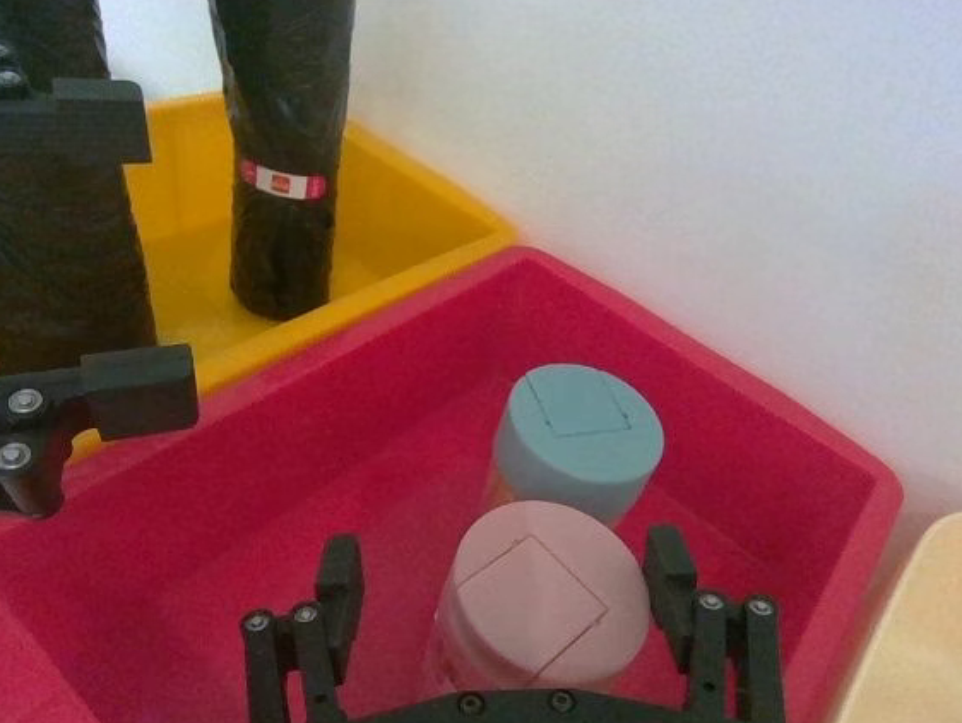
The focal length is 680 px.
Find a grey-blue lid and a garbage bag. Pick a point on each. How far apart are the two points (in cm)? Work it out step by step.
Grey-blue lid: at (579, 444), depth ≈ 19.4 cm
Garbage bag: at (283, 43), depth ≈ 23.3 cm
Difference across the image ≈ 16.8 cm
Depth difference = 23.3 - 19.4 = 3.9 cm
Distance = sqrt(difference across the image^2 + depth difference^2) = sqrt(16.8^2 + 3.9^2) = 17.2 cm
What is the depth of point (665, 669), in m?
0.230
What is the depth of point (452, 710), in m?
0.106
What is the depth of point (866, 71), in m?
0.211
